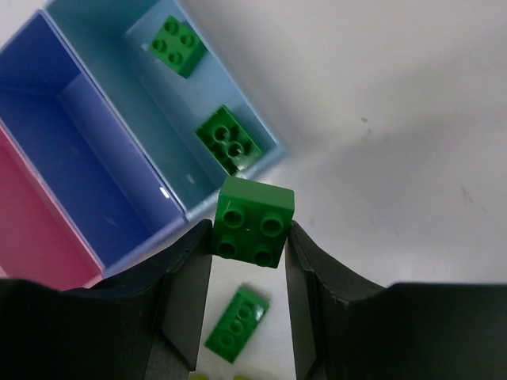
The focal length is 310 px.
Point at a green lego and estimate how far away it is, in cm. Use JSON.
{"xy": [223, 134], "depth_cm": 23.9}
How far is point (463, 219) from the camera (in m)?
0.236
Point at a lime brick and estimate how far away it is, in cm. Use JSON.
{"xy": [254, 210], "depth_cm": 12.7}
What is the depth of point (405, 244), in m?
0.245
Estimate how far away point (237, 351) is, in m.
0.269
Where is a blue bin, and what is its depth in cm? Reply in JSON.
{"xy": [57, 116], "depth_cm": 26.2}
